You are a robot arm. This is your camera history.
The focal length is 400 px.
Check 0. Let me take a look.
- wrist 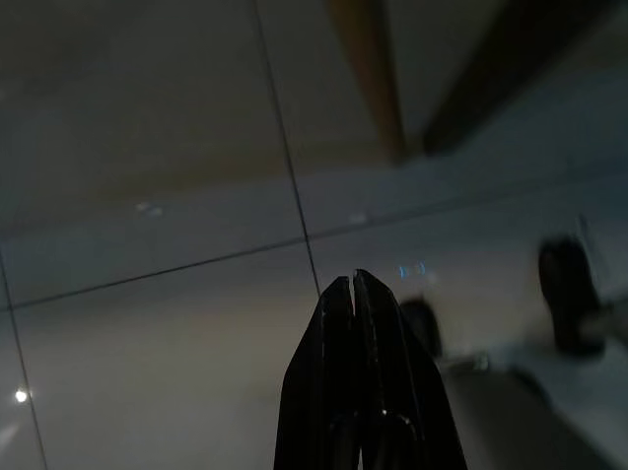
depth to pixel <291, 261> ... 662 millimeters.
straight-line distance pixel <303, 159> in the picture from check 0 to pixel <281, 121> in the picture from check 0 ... 82 millimeters.
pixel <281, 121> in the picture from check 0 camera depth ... 691 millimeters.
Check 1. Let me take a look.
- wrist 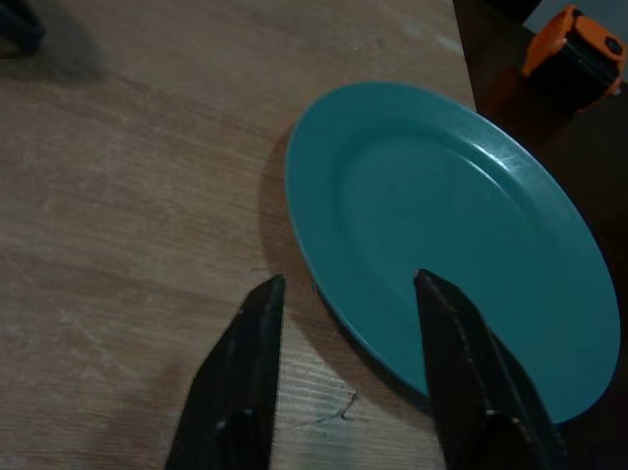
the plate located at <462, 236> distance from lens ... 229 millimeters.
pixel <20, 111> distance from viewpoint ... 166 millimeters.
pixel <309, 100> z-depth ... 239 millimeters.
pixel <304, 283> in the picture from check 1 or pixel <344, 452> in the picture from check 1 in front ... Pixel <344, 452> in the picture from check 1.
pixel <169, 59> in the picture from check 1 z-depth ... 215 millimeters.
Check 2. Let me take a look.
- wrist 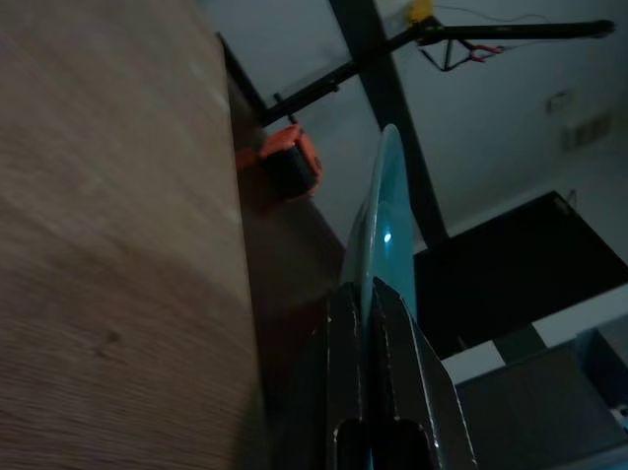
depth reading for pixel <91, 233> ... 150 millimeters.
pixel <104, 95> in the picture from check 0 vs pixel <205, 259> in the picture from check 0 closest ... Pixel <205, 259> in the picture from check 0.
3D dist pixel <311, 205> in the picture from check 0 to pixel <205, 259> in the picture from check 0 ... 218 millimeters.
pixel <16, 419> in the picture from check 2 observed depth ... 96 millimeters.
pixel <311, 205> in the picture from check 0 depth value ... 663 millimeters.
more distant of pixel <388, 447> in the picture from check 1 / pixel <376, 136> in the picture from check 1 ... Pixel <376, 136> in the picture from check 1.
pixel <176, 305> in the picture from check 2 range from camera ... 181 millimeters.
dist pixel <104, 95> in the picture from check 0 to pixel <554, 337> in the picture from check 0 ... 1000 millimeters.
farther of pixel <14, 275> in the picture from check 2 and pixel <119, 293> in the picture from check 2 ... Pixel <119, 293> in the picture from check 2.
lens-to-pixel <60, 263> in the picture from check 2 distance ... 130 millimeters.
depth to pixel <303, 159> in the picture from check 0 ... 673 millimeters.
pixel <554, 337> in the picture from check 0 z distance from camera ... 603 millimeters.
